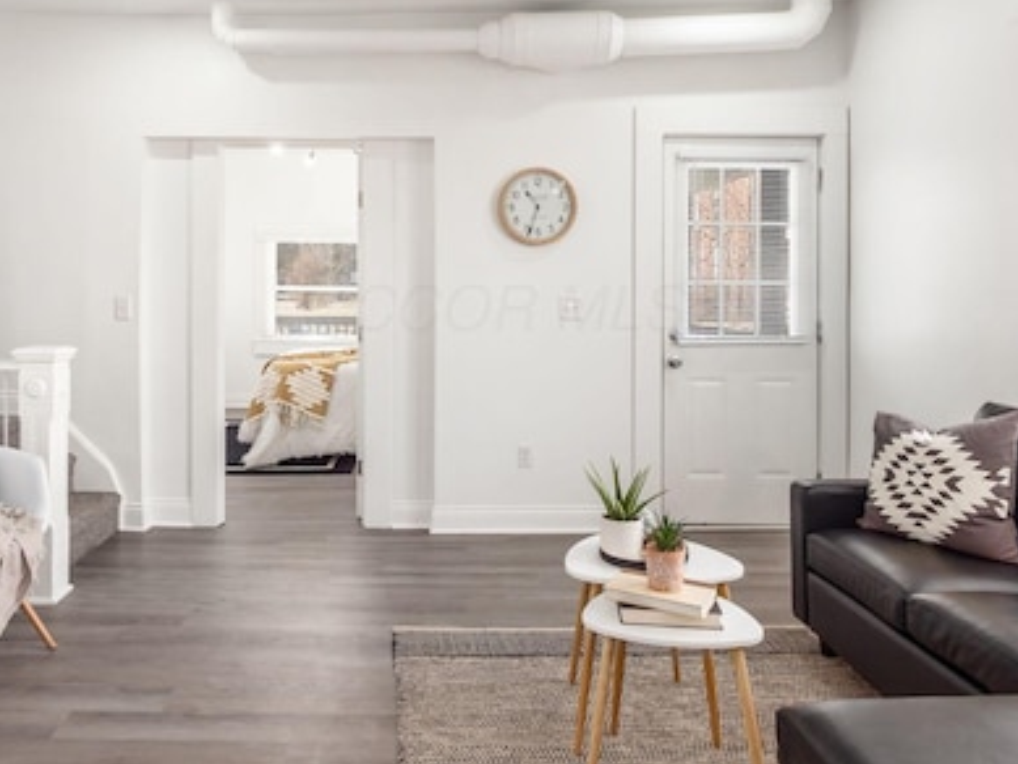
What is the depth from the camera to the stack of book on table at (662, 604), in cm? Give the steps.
Opposite edges: (604, 593), (719, 598)
Real size parallel to the image plane ≈ 26.7 cm
Size in pixels = √((719 - 604)² + (598 - 593)²) = 115 px
Focal length ≈ 910 px
Distance = focal length × real size / size in pixels = 910 × 26.7 / 115 = 211.3 cm
